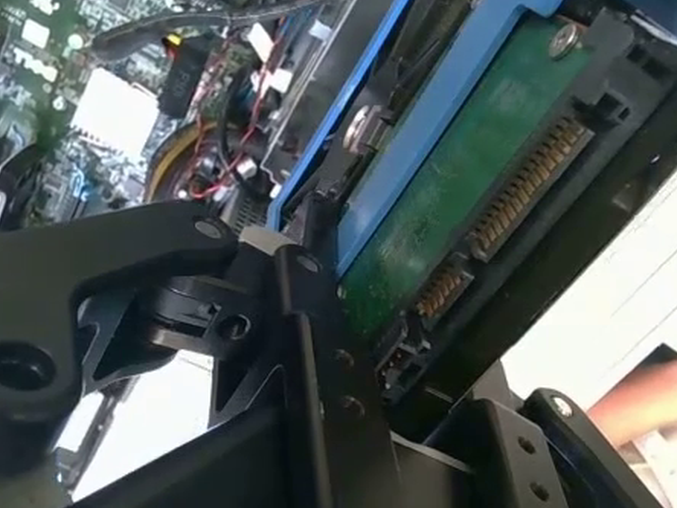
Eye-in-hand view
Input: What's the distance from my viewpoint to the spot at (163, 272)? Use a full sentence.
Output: The spot at (163, 272) sits 0.10 m from the camera.
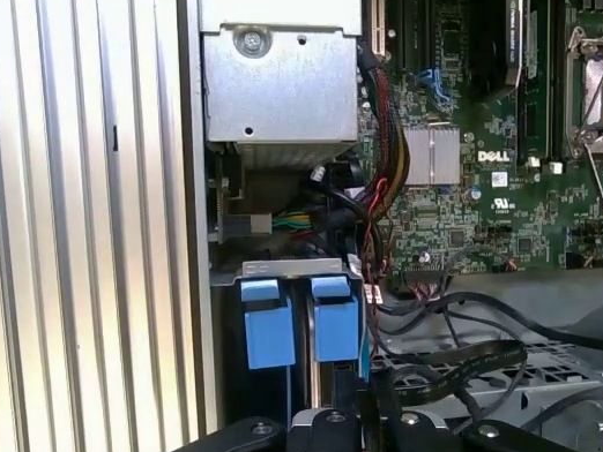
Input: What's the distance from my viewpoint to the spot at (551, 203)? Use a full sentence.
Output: The spot at (551, 203) sits 0.36 m from the camera.
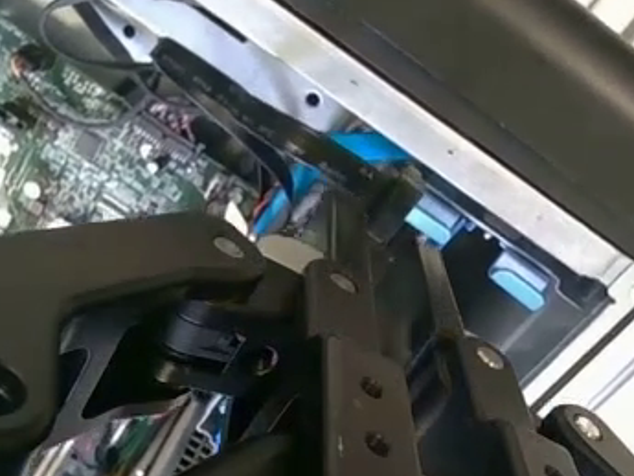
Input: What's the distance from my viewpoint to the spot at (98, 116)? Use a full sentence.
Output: The spot at (98, 116) sits 0.35 m from the camera.
